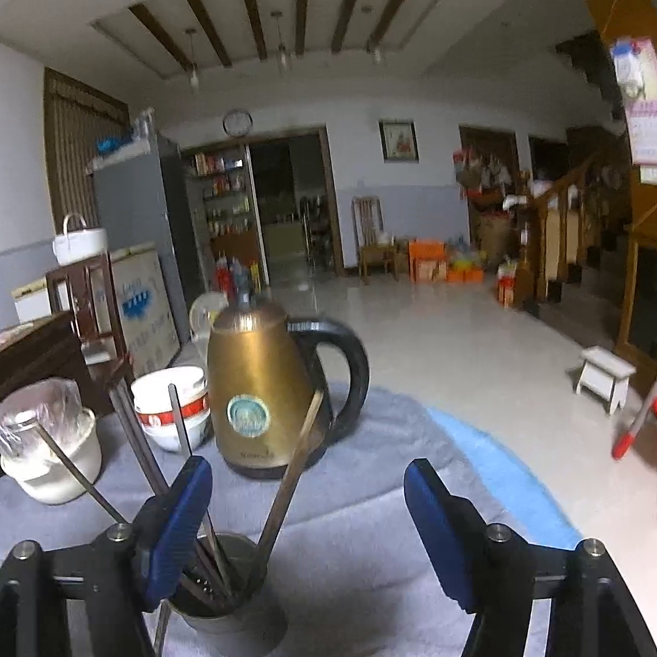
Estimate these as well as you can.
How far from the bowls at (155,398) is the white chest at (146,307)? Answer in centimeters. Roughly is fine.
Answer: 191 cm.
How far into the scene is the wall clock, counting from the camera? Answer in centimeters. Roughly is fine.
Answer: 364 cm.
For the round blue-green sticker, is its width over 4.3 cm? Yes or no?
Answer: Yes.
